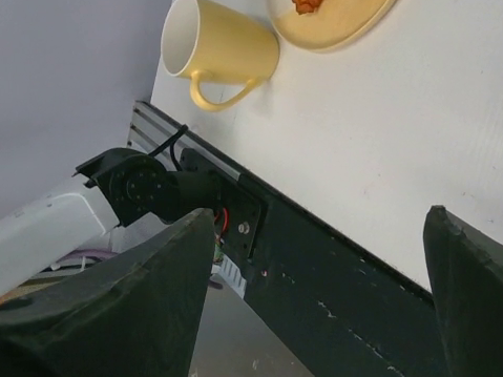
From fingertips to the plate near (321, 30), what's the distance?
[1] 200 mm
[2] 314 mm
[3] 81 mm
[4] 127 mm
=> [2]
